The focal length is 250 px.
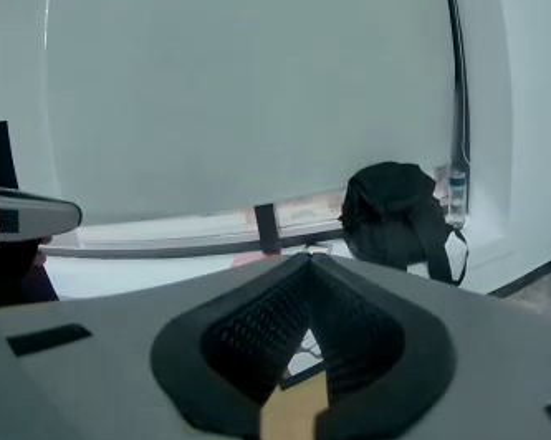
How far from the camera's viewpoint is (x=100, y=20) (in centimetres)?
63.1

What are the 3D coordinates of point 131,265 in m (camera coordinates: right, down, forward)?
(-0.620, 0.221, 1.083)

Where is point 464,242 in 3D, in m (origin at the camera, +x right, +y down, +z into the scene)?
(0.658, 0.120, 0.771)

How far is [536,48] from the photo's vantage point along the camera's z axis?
0.451 m

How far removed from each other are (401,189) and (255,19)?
778 millimetres

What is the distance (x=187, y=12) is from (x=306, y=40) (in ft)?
1.394

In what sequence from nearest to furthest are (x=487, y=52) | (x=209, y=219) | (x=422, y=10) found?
(x=487, y=52) < (x=422, y=10) < (x=209, y=219)

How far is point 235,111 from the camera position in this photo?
2.594 ft

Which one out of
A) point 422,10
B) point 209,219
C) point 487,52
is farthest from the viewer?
point 209,219

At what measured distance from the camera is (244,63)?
28.29 inches

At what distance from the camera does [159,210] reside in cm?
93.7

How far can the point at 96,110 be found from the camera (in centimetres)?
77.0

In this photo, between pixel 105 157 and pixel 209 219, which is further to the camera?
pixel 209 219

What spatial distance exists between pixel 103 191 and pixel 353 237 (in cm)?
93.6

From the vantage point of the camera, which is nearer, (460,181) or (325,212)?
(460,181)

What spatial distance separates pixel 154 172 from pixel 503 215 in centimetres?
132.1

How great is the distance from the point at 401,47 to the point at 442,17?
0.846ft

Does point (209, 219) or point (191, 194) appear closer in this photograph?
point (191, 194)

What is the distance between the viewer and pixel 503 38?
0.470 meters

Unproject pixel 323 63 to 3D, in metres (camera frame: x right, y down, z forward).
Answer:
(0.155, -0.525, 0.724)

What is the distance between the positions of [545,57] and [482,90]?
29.1 centimetres

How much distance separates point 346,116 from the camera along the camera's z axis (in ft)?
2.660

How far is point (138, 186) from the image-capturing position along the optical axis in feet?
2.930
